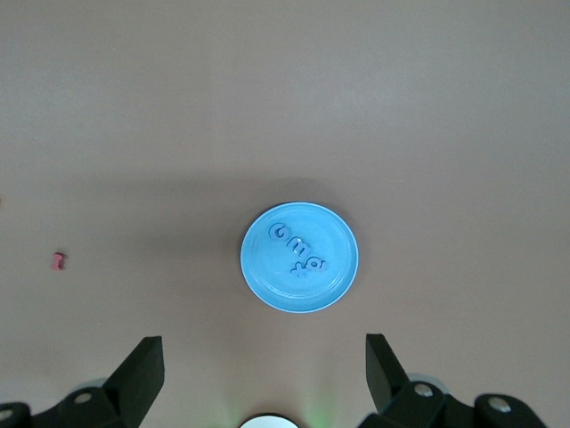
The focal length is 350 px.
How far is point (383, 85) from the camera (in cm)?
53.3
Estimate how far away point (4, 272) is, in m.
0.626
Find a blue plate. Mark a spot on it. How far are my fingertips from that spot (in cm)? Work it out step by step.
Where the fingertips would meet: pixel (264, 341), depth: about 16.4 cm
Blue plate: pixel (299, 249), depth: about 59.4 cm
Ahead = object depth - fingertip depth = 59.4 - 16.4 = 43.0 cm
Right of the fingertips: about 3.2 cm
Down from the fingertips: about -0.2 cm
Straight-line distance = sqrt(ahead^2 + right^2 + down^2) = sqrt(43.0^2 + 3.2^2 + (-0.2)^2) = 43.1 cm
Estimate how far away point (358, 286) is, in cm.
61.4
